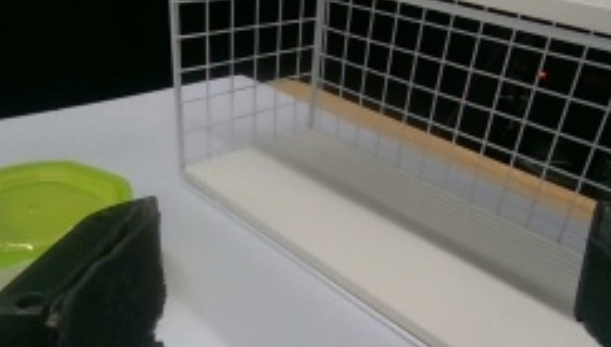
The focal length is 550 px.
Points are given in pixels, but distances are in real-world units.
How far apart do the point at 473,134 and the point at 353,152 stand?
0.118 metres

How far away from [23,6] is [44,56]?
0.057m

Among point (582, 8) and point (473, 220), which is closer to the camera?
point (582, 8)

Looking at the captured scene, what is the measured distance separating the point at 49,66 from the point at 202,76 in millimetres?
184

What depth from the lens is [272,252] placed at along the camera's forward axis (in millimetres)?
390

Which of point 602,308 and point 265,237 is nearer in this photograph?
point 602,308

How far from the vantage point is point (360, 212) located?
1.378 ft

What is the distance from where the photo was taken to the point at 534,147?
1.563 ft

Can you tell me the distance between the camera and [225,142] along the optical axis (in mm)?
544

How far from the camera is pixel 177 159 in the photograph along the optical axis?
50.9cm

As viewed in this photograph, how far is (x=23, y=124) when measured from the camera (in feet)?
1.825

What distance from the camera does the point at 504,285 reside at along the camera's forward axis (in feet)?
1.147

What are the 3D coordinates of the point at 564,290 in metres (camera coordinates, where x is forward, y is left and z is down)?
(0.348, -0.169, 0.076)

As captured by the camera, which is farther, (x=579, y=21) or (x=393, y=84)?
(x=393, y=84)

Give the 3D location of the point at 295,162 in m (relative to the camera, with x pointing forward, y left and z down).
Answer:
(0.489, 0.009, -0.009)

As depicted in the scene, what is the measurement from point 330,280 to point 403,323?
6.0cm

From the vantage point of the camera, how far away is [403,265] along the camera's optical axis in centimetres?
36.2

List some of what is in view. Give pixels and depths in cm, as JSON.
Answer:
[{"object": "container", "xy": [23, 207], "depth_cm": 30.6}]
